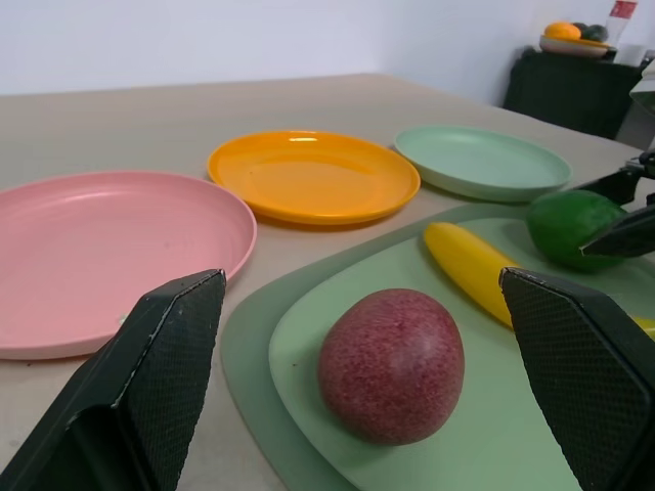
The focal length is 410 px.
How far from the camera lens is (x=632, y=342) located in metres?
0.064

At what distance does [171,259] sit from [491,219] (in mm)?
260

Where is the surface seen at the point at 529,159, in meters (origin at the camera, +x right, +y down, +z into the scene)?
(0.238, -0.104, 0.472)

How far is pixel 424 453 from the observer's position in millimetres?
167

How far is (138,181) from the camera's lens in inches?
12.97

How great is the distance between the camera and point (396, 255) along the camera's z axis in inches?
11.44

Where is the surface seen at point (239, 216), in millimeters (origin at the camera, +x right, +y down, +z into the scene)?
(-63, -22, 289)

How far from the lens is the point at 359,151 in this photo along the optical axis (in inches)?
17.09

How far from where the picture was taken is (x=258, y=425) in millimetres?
172

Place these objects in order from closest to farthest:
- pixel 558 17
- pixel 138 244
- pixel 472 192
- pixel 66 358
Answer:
pixel 66 358 → pixel 138 244 → pixel 472 192 → pixel 558 17

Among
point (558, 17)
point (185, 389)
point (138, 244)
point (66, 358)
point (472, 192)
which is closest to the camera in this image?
point (185, 389)

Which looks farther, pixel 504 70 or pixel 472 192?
pixel 504 70

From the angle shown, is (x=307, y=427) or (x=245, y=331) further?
(x=245, y=331)

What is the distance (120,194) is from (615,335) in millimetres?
343

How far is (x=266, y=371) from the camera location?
197 millimetres

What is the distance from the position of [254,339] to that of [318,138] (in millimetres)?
293

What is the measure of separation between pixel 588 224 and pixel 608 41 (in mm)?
1131

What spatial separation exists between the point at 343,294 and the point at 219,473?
0.121m

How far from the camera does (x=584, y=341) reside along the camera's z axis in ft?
0.228

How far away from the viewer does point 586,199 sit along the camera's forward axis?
0.278m

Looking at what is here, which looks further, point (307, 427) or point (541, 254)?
point (541, 254)

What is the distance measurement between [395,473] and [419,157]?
366mm

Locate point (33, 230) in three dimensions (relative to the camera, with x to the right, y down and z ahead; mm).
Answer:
(-207, -12, 280)
